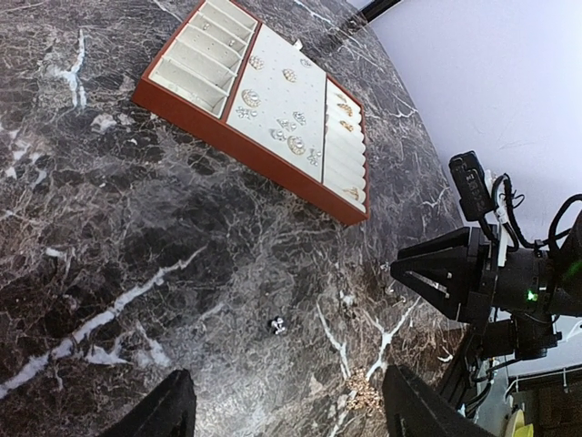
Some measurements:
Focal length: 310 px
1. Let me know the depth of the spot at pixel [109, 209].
Its depth is about 5.9 inches.
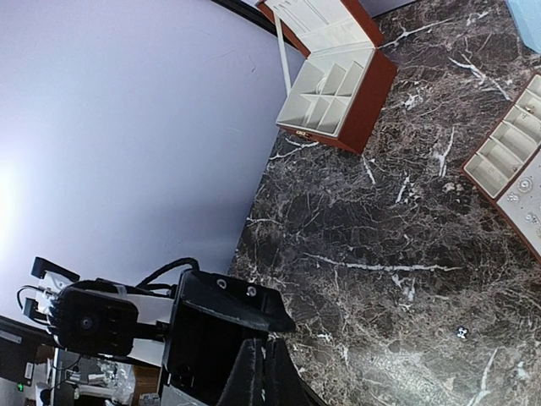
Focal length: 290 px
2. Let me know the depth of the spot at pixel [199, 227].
Its depth is about 28.8 inches.
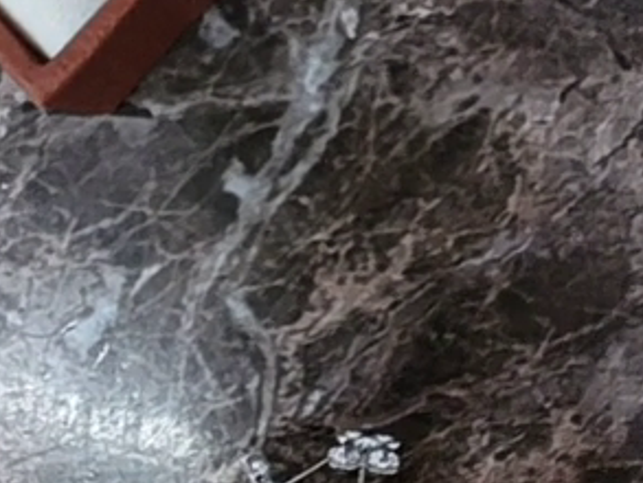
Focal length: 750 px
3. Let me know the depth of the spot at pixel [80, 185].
Its depth is about 4.3 inches.
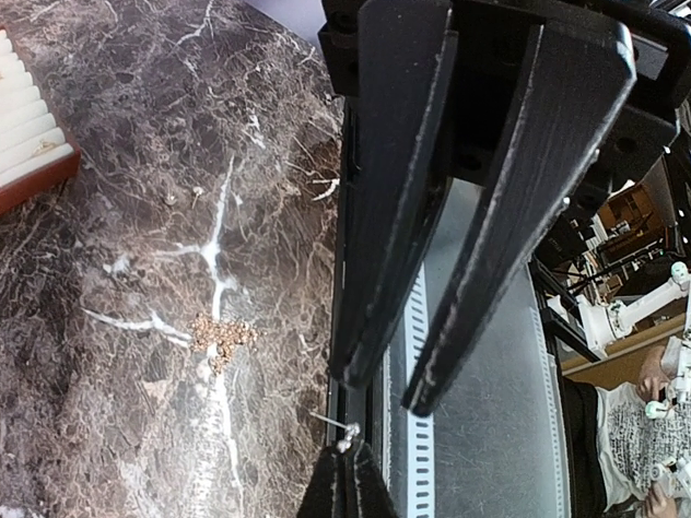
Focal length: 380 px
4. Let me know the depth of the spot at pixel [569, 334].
Its depth is about 27.8 inches.
